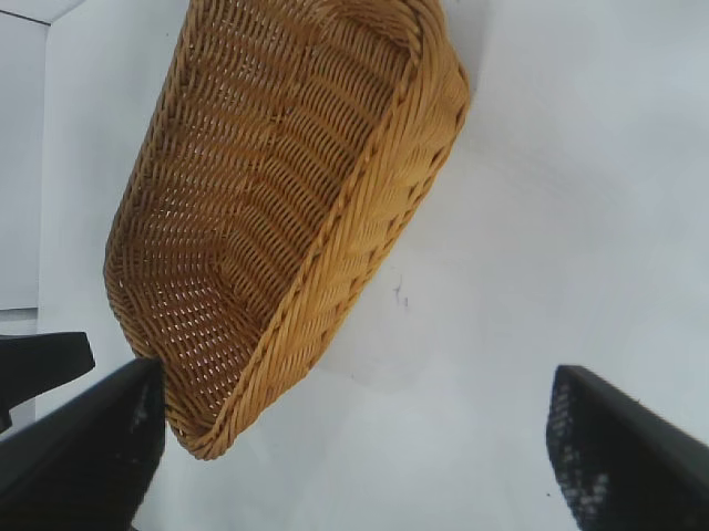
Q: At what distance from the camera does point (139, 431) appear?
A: 4.2 in.
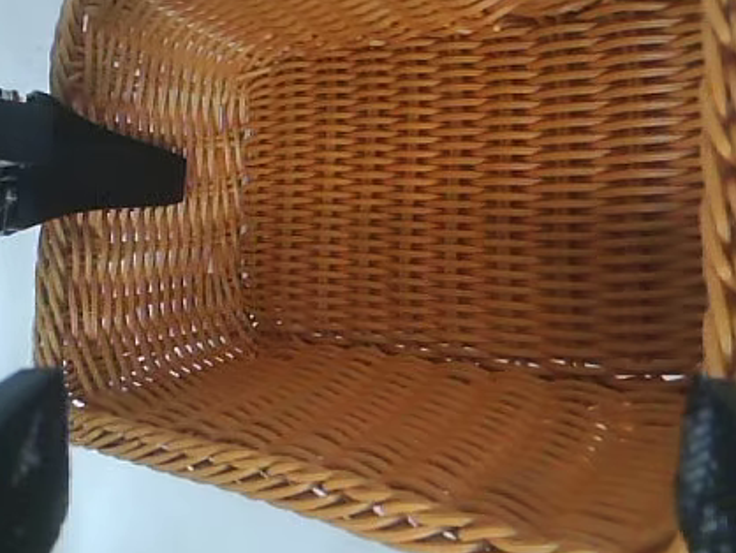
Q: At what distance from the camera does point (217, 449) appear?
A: 11.7 in.
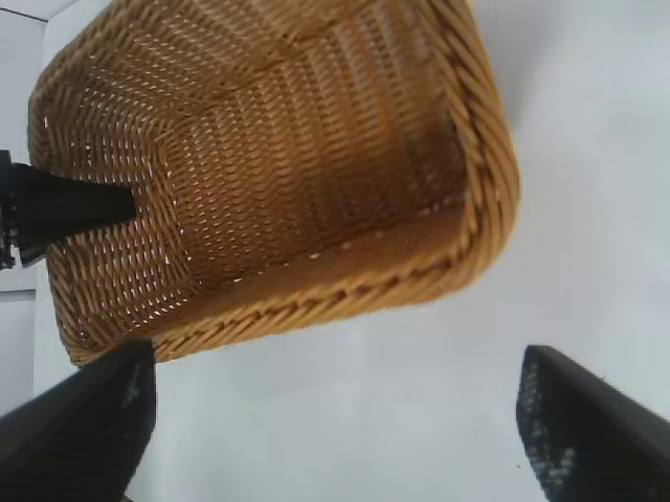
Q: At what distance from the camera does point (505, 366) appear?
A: 10.9 in.
